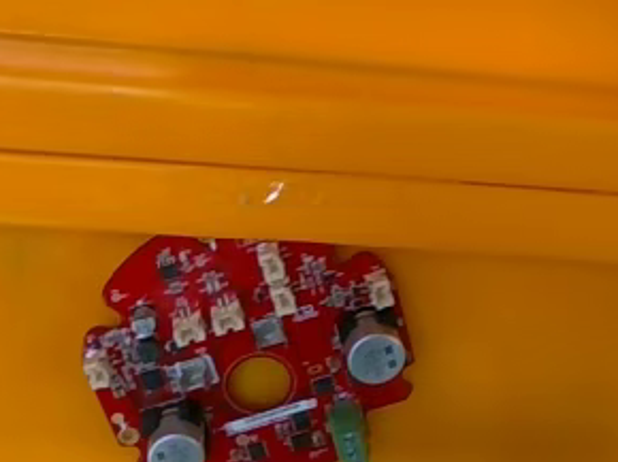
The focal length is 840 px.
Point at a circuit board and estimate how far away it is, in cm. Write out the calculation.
Pixel: (180, 337)
Opposite edges: (83, 355), (400, 371)
Size in the image = √((400 − 83)² + (371 − 355)²) = 317 px
Real size ≈ 8.8 cm
Depth = focal length × real size ÷ size in the image = 840 × 8.8 ÷ 317 = 23.3 cm
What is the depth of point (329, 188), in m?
0.174
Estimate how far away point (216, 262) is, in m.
0.228
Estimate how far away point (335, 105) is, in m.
0.170
